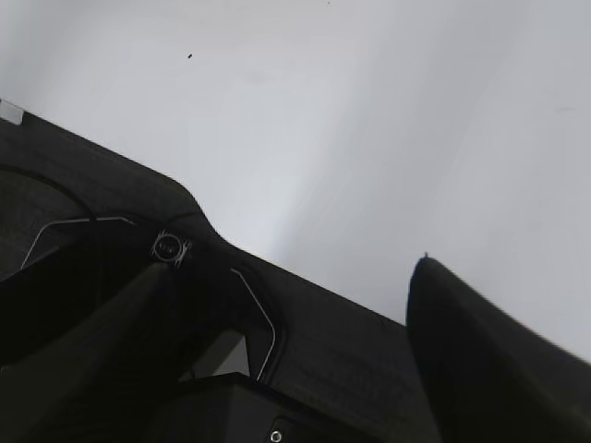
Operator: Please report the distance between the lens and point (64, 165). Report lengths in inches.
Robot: Roughly 43.4 inches
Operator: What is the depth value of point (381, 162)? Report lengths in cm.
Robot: Roughly 31.6 centimeters
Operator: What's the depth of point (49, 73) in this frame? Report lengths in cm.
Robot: Roughly 33.5 centimeters
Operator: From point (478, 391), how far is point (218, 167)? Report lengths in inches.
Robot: Roughly 10.4 inches
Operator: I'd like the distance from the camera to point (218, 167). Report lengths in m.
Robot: Roughly 0.324 meters
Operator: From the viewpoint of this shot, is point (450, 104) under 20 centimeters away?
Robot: No
